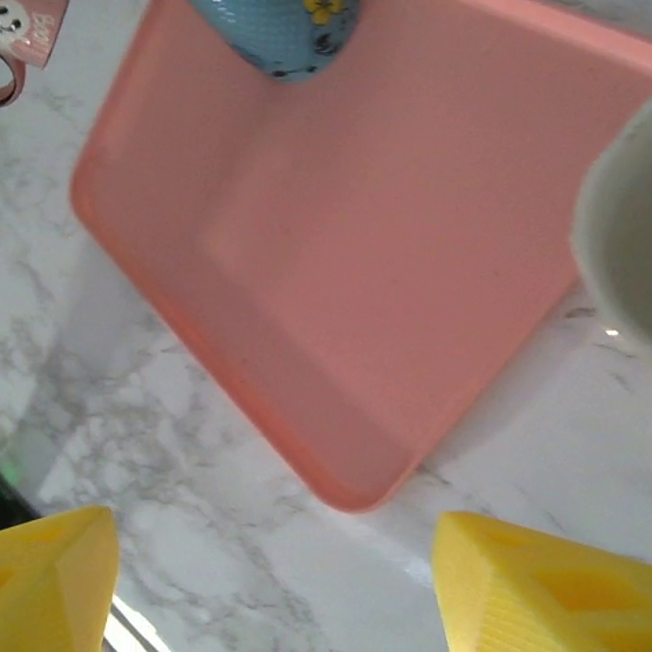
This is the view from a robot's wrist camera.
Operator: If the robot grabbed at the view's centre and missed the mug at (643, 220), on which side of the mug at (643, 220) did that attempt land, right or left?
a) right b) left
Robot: b
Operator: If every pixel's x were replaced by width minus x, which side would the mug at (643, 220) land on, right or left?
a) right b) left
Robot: b
